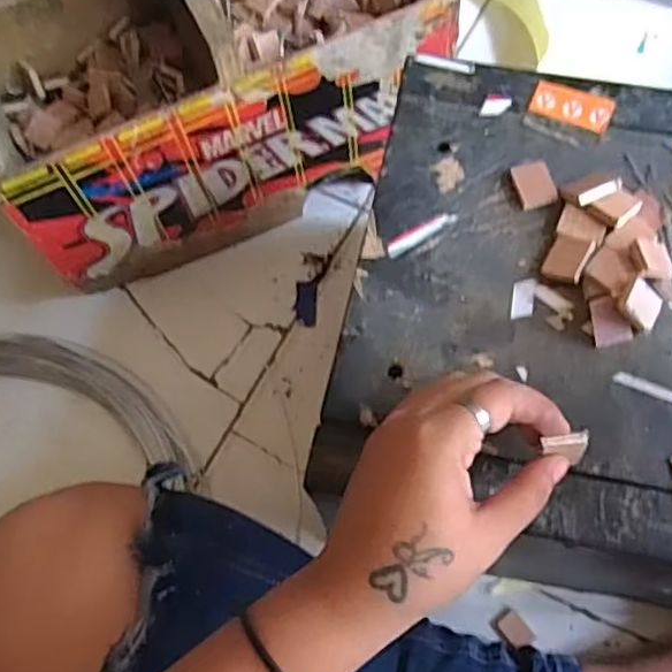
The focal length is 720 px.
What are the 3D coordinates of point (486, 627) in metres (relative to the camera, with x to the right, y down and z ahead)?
(0.106, 0.206, 0.498)

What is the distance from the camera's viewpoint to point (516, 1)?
2.312 feet

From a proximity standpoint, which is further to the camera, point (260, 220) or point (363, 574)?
point (260, 220)

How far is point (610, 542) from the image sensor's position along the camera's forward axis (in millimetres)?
329

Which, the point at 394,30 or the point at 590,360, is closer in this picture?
the point at 590,360

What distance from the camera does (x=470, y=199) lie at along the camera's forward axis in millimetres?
404

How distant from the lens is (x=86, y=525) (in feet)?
1.337

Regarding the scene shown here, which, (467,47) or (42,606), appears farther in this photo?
(467,47)

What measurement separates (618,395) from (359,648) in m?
0.178

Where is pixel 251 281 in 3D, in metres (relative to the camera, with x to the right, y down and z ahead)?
(-0.072, -0.046, 0.628)

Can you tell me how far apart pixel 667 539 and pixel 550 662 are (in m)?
0.168

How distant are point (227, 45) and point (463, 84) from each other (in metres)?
0.152

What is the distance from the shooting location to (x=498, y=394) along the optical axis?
0.294 metres

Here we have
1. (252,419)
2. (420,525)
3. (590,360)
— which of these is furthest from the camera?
(252,419)

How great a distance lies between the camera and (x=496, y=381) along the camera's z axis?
301mm

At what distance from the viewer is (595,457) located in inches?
13.46

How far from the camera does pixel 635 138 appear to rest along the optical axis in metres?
0.412

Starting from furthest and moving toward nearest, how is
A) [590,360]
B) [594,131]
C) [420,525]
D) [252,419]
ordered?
[252,419]
[594,131]
[590,360]
[420,525]

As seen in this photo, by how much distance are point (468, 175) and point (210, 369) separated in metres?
0.283

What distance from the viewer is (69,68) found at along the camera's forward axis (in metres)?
0.616

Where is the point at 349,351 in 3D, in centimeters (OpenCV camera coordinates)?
(0.7, 0.8, 37.2)

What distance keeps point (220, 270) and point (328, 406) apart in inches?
12.01

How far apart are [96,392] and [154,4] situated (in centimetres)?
31.7
